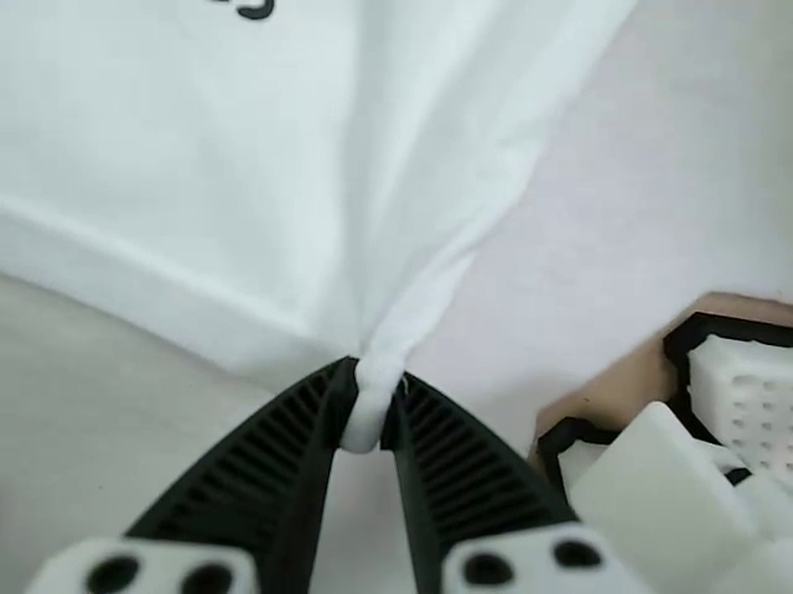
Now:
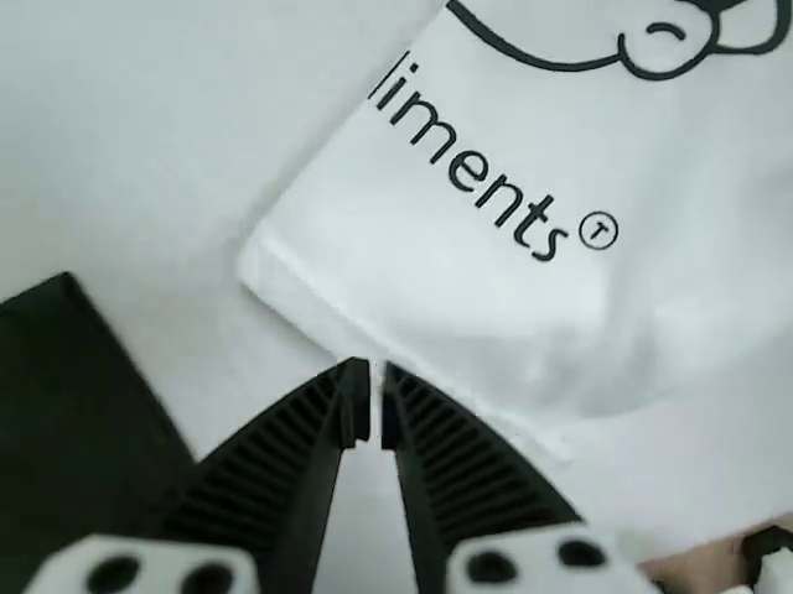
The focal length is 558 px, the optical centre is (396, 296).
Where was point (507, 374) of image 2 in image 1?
[309, 220]
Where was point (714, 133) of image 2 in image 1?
out of view
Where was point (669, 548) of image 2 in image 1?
[574, 380]
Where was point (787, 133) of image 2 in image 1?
out of view
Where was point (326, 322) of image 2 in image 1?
[25, 215]
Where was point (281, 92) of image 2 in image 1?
out of view
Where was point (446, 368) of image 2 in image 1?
[224, 234]
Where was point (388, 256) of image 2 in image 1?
[68, 87]
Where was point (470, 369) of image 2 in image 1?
[256, 227]
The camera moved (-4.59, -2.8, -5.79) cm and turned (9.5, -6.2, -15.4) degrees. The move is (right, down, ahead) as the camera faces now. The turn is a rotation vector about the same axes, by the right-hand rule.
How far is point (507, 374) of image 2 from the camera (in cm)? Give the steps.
Match in image 1: (309, 220)
Lens distortion: small
Without the rotation = (309, 220) rotated by (-9.5, 6.2, 15.4) degrees = (381, 300)
Shift in x = 381 - 507 = -126 px
Pixels from centre = 381 - 396 = -15 px
Depth = (focal length × move right - pixels from centre × move ahead) / shift = (558 × (-4.59) - (-15) × (-5.79)) / (-126) = (-2561.22 - 86.85) / (-126) = -2648.07 / (-126) = 21.0 cm
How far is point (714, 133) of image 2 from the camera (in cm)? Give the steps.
Match in image 1: out of view, so can't triangulate
Estimated depth ≈ 18.1 cm
